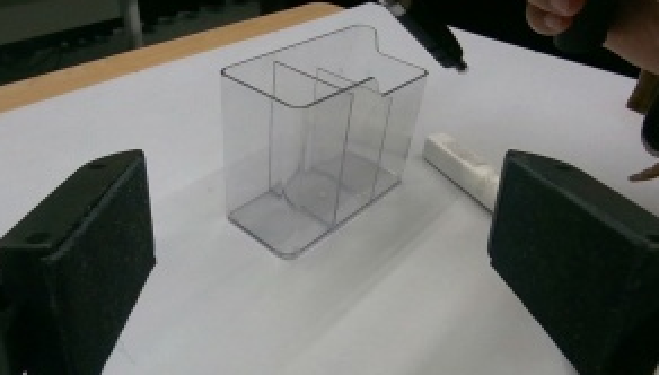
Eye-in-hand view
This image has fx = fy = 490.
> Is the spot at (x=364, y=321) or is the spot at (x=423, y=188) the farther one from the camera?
My answer is the spot at (x=423, y=188).
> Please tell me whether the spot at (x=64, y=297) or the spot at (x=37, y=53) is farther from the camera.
The spot at (x=37, y=53) lies farther out.
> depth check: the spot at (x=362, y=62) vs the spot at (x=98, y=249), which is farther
The spot at (x=362, y=62) is further away.
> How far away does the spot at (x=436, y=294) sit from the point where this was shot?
I'd estimate 11.2 inches.
